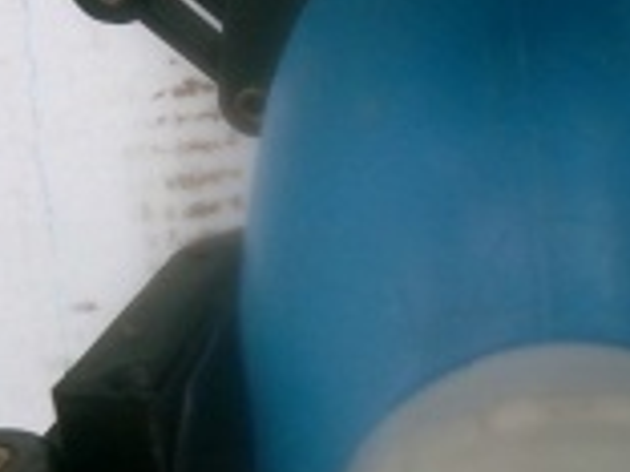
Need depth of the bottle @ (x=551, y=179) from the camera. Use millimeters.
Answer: 66 millimeters.
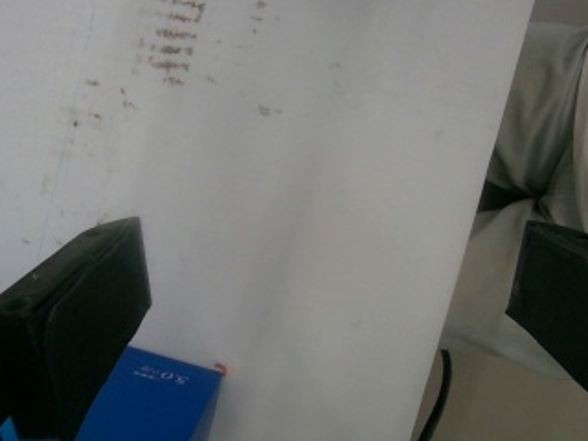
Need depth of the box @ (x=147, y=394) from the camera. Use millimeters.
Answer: 241 millimeters.
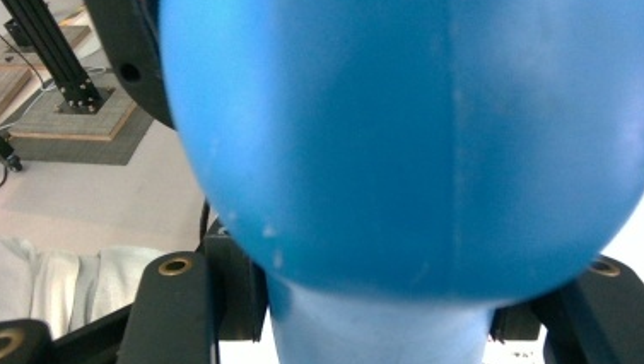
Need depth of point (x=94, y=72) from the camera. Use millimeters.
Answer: 1624 millimeters.
